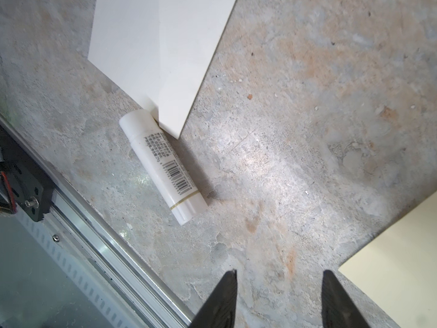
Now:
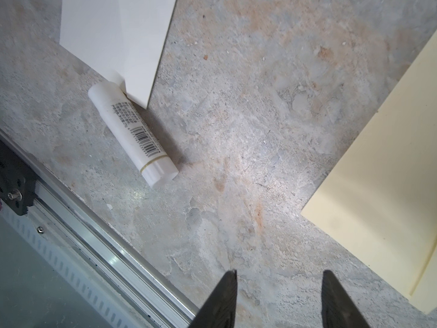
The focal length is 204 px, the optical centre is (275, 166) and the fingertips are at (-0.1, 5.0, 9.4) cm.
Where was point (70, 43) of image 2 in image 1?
[100, 60]
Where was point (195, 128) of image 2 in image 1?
[230, 166]
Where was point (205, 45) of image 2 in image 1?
[251, 84]
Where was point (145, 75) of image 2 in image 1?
[181, 106]
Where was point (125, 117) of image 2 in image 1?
[157, 151]
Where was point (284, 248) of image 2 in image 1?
[314, 298]
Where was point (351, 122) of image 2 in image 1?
[409, 189]
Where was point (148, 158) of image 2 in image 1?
[180, 196]
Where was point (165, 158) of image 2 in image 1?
[197, 195]
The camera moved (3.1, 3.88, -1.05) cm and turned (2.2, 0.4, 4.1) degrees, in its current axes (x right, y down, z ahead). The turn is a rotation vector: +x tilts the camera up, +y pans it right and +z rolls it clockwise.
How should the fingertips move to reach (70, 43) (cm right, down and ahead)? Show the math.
Same point in image 1: (100, 60)
Lens distortion: small
With the camera's turn undone = (100, 60) rotated by (-2.2, -0.4, -4.1) degrees = (94, 82)
Parallax in y = 82 − 43 = 39 px
Pixels from centre = 82 − 166 = -84 px
Depth = (focal length × move down − pixels from centre × move ahead) / parallax = (204 × 3.88 − (-84) × (-1.05)) / 39 = (791.52 − 88.2) / 39 = 703.32 / 39 = 18.0 cm
Right of the camera ≈ -17.9 cm
Down from the camera ≈ -10.2 cm
Offset = (right, down, depth) − fingertips = (-17.9, -10.2, 18.0) − (-0.1, 5.0, 9.4) = (-17.8, -15.2, 8.6) cm
Between the fingers? no
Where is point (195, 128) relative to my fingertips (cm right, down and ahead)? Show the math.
Same point in image 1: (230, 166)
Lens distortion: small
With the camera's turn undone = (230, 166) rotated by (-2.2, -0.4, -4.1) degrees = (229, 177)
Parallax in y = 177 − 128 = 49 px
Pixels from centre = 177 − 166 = 11 px
Depth = (focal length × move down − pixels from centre × move ahead) / parallax = (204 × 3.88 − 11 × (-1.05)) / 49 = (791.52 − (-11.55)) / 49 = 803.07 / 49 = 16.4 cm
Right of the camera ≈ -6.4 cm
Down from the camera ≈ -2.8 cm
Offset = (right, down, depth) − fingertips = (-6.4, -2.8, 16.4) − (-0.1, 5.0, 9.4) = (-6.3, -7.8, 7.0) cm
Between the fingers? no
